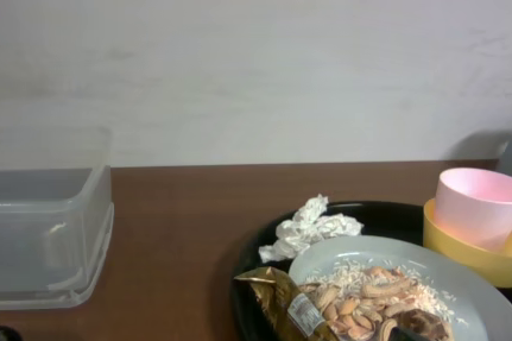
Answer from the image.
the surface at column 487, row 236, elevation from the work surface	2.2 inches
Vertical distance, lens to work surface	9.8 inches
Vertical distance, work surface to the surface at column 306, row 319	1.4 inches
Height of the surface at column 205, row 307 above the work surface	0.0 inches
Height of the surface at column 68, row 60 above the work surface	6.4 inches
